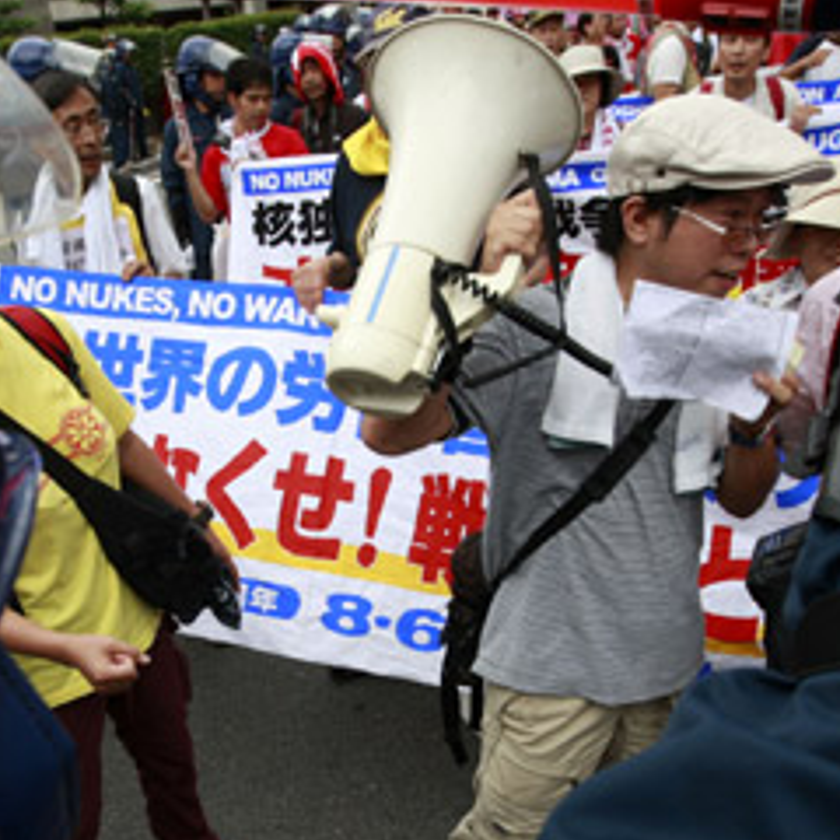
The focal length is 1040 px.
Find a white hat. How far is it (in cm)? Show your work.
Position in the image: (708, 148)
Edge pixels: (614, 148), (827, 159)
Apparent size = √((827 - 614)² + (159 - 148)²) = 213 px
Actual size ≈ 24.8 cm
Distance = focal length · actual size / apparent size = 1040 · 24.8 / 213 = 121.1 cm
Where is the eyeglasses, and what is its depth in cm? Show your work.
Position in the image: (740, 229)
Edge pixels: (677, 211), (778, 225)
Apparent size = √((778 - 677)² + (225 - 211)²) = 102 px
Actual size ≈ 12.9 cm
Distance = focal length · actual size / apparent size = 1040 · 12.9 / 102 = 131.5 cm
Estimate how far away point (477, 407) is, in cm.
127.9
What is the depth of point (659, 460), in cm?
130.5
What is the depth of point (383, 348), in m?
0.962
